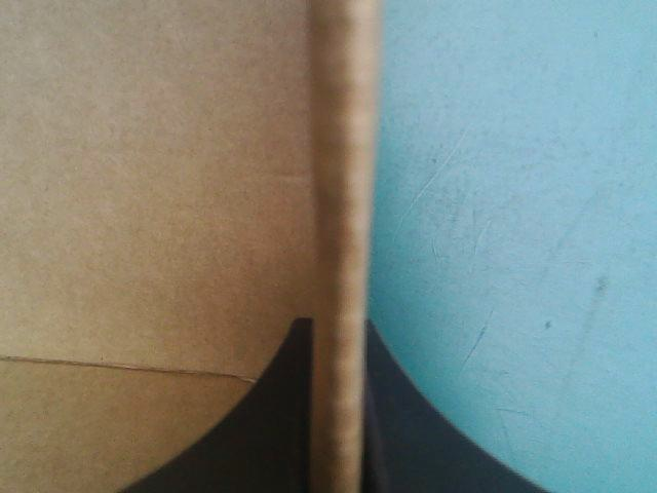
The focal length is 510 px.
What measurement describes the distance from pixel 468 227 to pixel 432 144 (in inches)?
2.14

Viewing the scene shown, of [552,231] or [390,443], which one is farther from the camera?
[552,231]

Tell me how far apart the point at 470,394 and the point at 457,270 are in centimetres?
7.3

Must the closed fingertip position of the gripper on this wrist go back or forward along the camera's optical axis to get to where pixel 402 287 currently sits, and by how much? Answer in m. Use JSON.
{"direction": "forward", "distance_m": 0.184}

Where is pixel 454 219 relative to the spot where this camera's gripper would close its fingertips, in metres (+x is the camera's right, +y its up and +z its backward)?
(0.075, 0.034, -0.181)

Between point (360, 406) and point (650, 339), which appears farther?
point (650, 339)

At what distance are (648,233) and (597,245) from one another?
2.8 cm

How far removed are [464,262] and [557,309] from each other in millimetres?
58

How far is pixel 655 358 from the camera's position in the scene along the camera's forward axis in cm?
28.8

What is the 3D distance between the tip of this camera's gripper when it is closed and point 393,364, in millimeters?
30

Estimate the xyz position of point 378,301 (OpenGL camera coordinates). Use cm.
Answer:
(3.1, -4.8, -30.8)

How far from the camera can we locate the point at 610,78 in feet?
0.964

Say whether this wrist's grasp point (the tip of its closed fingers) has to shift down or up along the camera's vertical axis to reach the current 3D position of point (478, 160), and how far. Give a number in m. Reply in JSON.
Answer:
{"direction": "up", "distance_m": 0.069}

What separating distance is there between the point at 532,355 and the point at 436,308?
0.196ft

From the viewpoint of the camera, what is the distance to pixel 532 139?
299mm

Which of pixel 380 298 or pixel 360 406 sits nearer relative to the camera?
pixel 360 406

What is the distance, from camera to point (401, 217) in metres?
0.307

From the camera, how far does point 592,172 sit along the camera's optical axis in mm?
294

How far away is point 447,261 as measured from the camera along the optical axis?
30.4cm

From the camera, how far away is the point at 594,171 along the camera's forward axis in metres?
0.294

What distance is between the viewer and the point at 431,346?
30.3 cm

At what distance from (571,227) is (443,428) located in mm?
253

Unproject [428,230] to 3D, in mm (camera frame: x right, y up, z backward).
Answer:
(61, -5, -305)

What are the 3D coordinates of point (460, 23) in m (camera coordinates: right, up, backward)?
(0.079, 0.119, -0.305)

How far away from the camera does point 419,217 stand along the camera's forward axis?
306mm
